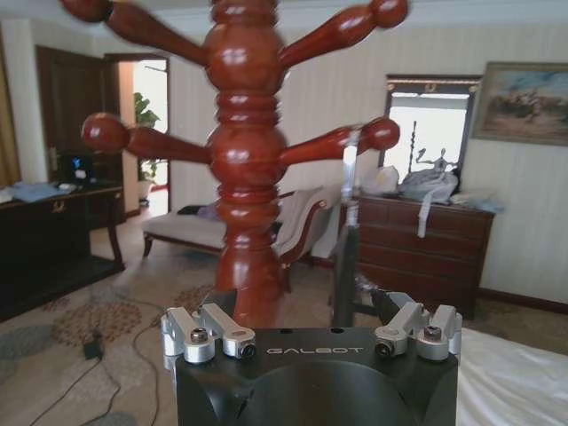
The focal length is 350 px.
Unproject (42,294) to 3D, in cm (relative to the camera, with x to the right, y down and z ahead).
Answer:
(-180.9, 56.5, 256.9)

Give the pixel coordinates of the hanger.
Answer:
(244, 151)

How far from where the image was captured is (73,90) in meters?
3.760

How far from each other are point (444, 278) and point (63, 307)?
9.638 feet

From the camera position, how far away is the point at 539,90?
273.3 cm

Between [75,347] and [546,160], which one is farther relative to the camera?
[546,160]

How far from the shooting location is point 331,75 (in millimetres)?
3286

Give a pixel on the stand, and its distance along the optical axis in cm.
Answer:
(244,177), 34.8 cm

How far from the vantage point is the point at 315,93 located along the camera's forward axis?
337.5cm

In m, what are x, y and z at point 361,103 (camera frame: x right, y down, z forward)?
(0.703, -1.066, 3.243)

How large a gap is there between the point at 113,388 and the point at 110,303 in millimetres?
953

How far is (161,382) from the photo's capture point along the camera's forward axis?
1901mm

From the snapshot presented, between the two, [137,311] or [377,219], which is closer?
[137,311]

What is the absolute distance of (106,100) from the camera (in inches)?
163.25

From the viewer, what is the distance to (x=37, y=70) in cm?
341.7

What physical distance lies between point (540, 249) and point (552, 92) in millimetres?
1283

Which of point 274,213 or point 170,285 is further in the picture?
point 170,285

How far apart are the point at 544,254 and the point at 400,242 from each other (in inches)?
50.11

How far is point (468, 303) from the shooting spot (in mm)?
2795
